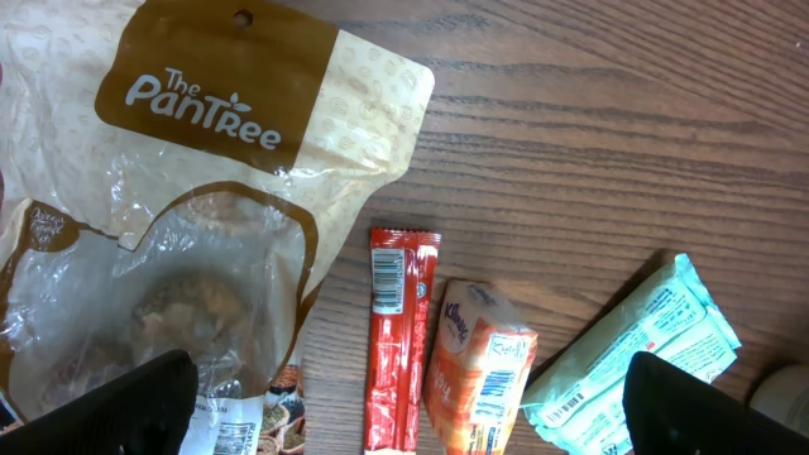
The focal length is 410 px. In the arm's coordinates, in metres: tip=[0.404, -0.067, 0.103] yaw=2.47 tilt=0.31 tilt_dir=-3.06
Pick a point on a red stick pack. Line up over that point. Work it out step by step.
Red stick pack: pixel (402, 248)
Where the gripper would land: (351, 244)
Gap right in the image ≈ 0.024 m
Gap up in the image ≈ -0.001 m
Image right, in the arm's axes = (cos(yaw), sin(yaw)) = (cos(2.47), sin(2.47)) = (-0.783, 0.622)
Image up, in the arm's axes = (-sin(yaw), cos(yaw)) = (-0.622, -0.783)
Move = gap right × image right + gap up × image up = 0.024 × (-0.783, 0.622) + (-0.001) × (-0.622, -0.783) = (-0.018, 0.016) m
Goal = tip + move = (0.404, -0.067) + (-0.018, 0.016) = (0.386, -0.051) m
Distance to move = √((-0.018)² + 0.016²) = 0.024 m
Already lined up (within 0.02 m)? 0.024 ≥ 0.02, so no
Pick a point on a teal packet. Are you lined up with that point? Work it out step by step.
Teal packet: pixel (666, 322)
Where the gripper would land: (351, 244)
Gap right in the image ≈ 0.170 m
Gap up in the image ≈ -0.048 m
Image right, in the arm's axes = (cos(yaw), sin(yaw)) = (cos(2.47), sin(2.47)) = (-0.783, 0.622)
Image up, in the arm's axes = (-sin(yaw), cos(yaw)) = (-0.622, -0.783)
Move = gap right × image right + gap up × image up = 0.170 × (-0.783, 0.622) + (-0.048) × (-0.622, -0.783) = (-0.103, 0.143) m
Goal = tip + move = (0.404, -0.067) + (-0.103, 0.143) = (0.301, 0.076) m
Distance to move = √((-0.103)² + 0.143²) = 0.176 m
Lined up (within 0.02 m)? 0.176 ≥ 0.02, so no
